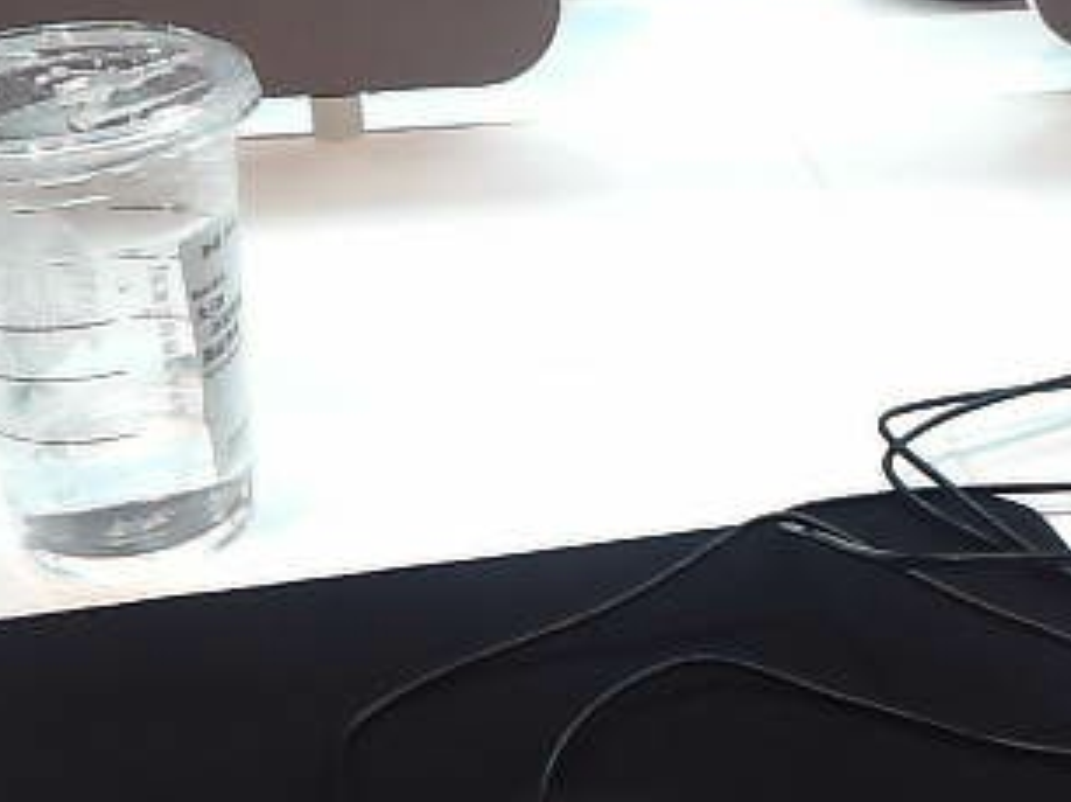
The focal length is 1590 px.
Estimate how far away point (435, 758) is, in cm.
33.9
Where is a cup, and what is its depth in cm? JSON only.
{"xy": [50, 162], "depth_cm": 35.0}
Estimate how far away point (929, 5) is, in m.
0.849
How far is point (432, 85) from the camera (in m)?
0.695
